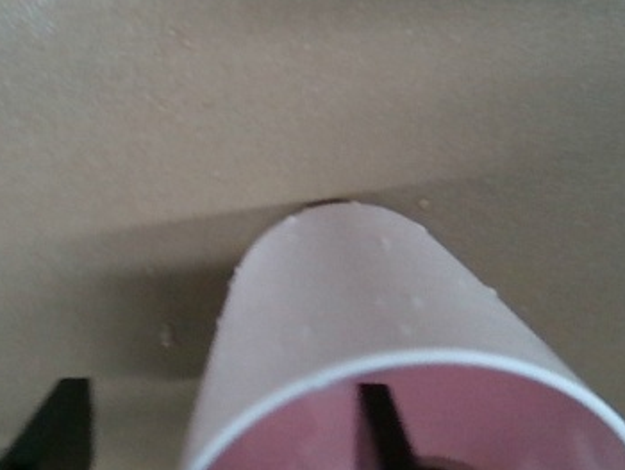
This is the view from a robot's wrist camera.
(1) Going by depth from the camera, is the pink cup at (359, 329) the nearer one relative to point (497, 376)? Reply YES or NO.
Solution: YES.
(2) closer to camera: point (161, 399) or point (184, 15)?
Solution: point (184, 15)
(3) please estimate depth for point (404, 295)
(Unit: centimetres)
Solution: 12
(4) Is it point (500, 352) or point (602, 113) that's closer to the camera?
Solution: point (500, 352)
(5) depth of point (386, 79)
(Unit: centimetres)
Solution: 16
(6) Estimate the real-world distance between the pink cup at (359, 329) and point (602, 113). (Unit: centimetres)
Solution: 10
